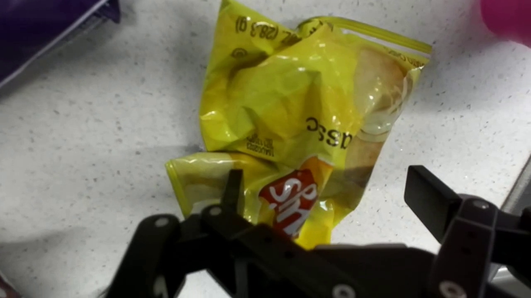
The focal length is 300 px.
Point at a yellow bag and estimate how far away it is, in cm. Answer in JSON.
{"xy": [286, 99], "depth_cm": 13.2}
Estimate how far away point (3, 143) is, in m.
0.155
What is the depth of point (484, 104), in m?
0.208
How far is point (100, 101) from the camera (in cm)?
15.4
